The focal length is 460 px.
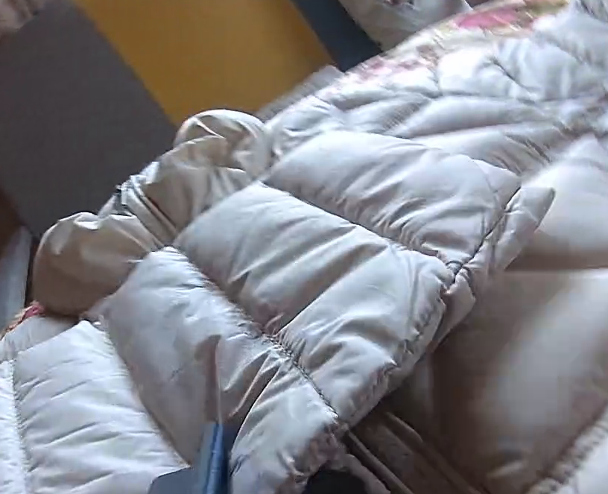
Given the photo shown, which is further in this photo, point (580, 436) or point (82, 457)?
point (82, 457)

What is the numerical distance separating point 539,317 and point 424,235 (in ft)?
0.126

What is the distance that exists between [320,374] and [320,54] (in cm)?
101.9

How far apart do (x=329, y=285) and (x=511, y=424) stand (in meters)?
0.056

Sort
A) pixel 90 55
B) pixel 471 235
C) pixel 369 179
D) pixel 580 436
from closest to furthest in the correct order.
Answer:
pixel 580 436 < pixel 471 235 < pixel 369 179 < pixel 90 55

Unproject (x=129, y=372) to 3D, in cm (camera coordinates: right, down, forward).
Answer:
(-5.8, 4.1, 14.2)

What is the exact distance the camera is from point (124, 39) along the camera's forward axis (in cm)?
85.3

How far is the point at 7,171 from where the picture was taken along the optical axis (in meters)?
0.816

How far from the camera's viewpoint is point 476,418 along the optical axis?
0.099 meters

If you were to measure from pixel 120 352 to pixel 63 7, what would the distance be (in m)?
0.975

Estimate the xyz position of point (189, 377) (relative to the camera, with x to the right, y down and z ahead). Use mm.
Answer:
(-31, 35, 119)

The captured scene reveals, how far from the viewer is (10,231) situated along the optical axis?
0.926 meters

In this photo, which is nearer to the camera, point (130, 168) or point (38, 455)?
point (38, 455)

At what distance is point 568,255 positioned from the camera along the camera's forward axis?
12.1cm

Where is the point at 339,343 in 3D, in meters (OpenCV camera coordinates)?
(0.008, 0.021, 0.098)

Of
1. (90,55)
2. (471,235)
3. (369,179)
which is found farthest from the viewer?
(90,55)

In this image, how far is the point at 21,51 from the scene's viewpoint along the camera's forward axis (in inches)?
31.20

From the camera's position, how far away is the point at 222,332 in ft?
0.401

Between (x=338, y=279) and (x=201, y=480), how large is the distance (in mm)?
59

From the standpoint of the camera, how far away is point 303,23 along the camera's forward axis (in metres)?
0.972

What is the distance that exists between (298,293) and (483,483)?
6.6cm

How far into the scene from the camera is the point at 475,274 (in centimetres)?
10.3

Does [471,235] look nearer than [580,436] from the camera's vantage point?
No
